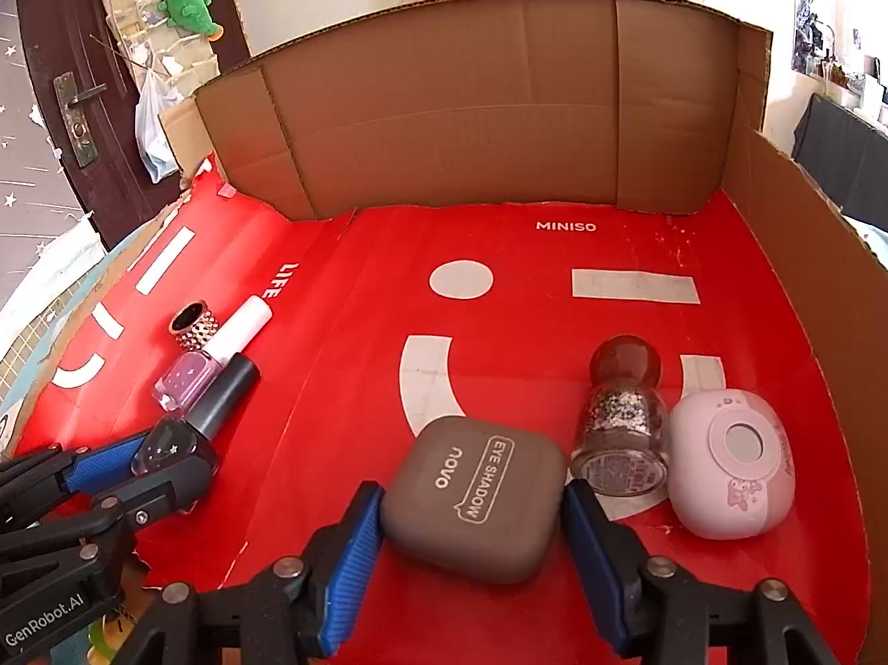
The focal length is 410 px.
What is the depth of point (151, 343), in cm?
18.4
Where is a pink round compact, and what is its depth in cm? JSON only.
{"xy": [730, 481], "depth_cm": 9.9}
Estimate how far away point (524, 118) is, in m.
0.192
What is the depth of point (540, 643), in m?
0.100
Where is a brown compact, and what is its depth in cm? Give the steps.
Location: (473, 499)
Edge pixels: (398, 473), (555, 521)
Apparent span = sqrt((555 - 398)^2 + (521 - 473)^2) = 164 px
Real span ≈ 4.6 cm
Depth = focal length * real span / apparent span = 410 * 4.6 / 164 = 11.5 cm
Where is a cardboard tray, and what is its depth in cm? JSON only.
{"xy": [616, 98], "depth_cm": 17.1}
